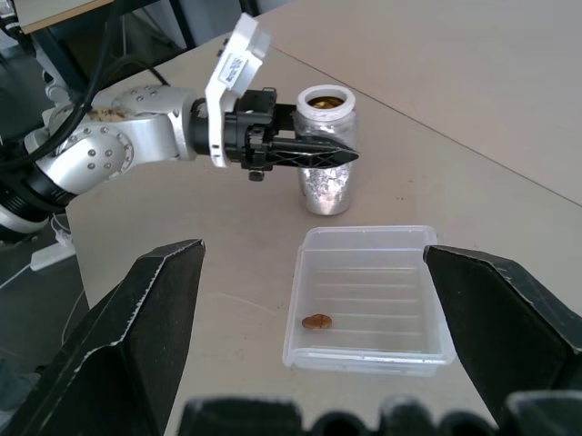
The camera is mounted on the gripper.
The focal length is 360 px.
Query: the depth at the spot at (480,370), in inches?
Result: 3.1 inches
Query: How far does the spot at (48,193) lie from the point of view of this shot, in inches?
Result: 10.7 inches
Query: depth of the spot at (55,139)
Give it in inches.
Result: 9.9 inches
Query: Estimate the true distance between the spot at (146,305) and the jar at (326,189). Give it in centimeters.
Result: 27.0 centimeters
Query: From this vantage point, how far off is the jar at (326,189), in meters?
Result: 0.324 meters
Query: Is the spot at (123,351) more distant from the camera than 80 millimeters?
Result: no
